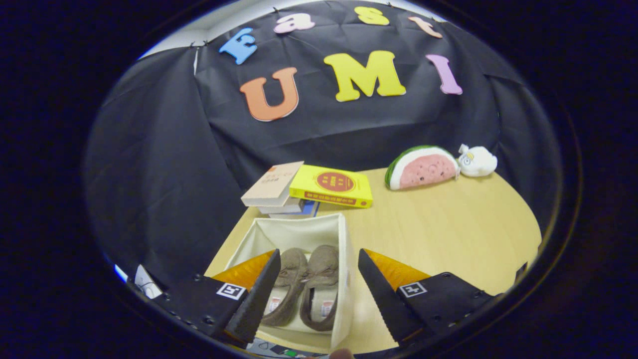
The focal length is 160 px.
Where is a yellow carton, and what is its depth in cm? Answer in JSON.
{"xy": [324, 185], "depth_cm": 50.6}
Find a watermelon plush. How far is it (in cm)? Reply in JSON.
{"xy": [424, 166], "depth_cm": 47.5}
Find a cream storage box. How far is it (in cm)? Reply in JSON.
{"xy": [273, 233], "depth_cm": 30.5}
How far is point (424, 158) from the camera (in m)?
0.476
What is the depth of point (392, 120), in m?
0.686
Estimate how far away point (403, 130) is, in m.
0.701
